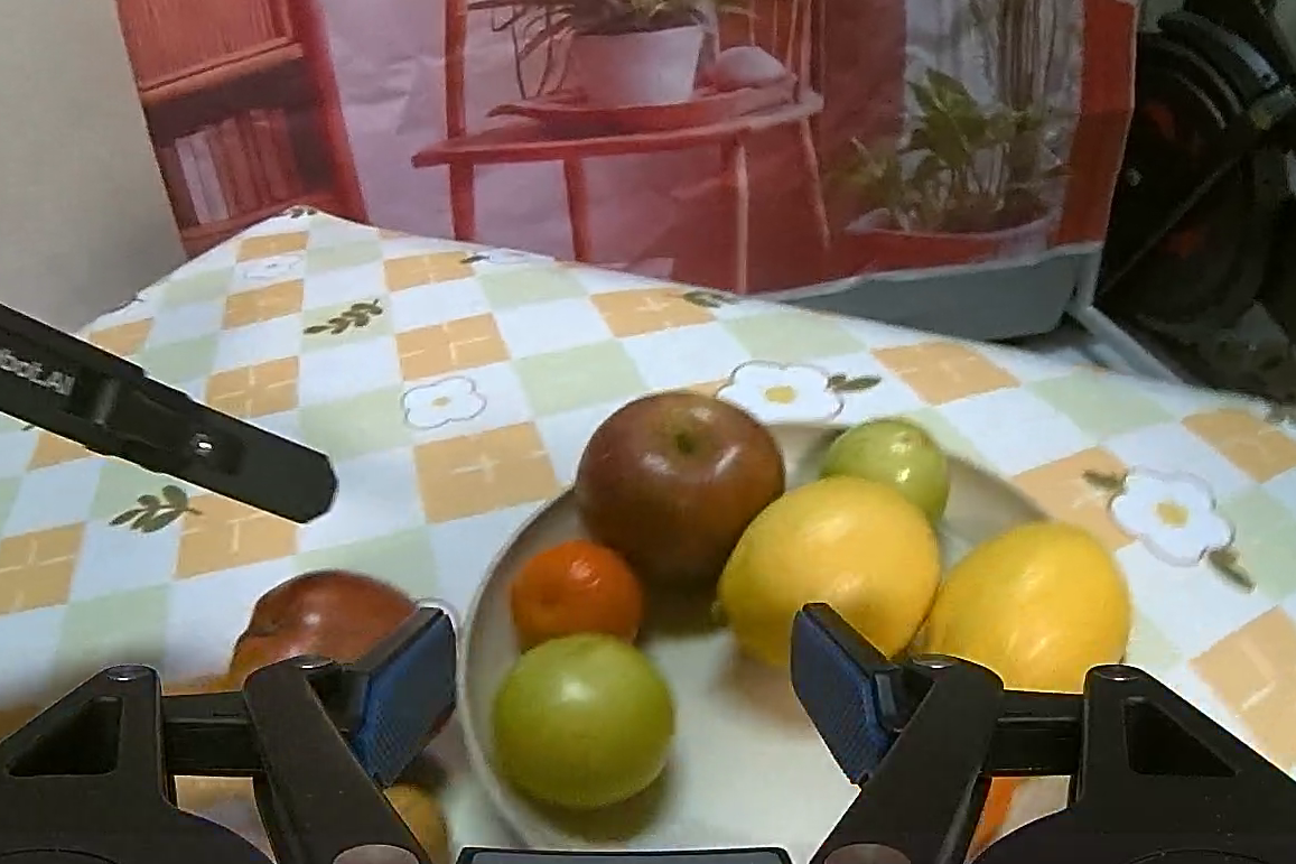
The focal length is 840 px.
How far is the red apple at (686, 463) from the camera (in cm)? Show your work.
Physical span: about 5.9 cm
Opposite edges: (620, 555), (731, 403)
Span in pixels = sqrt((731 - 620)^2 + (555 - 403)^2) = 188 px
Depth = focal length * physical span / span in pixels = 840 * 5.9 / 188 = 26.4 cm
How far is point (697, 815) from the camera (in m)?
0.21
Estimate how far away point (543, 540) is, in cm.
27.7
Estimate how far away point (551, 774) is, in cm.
19.2
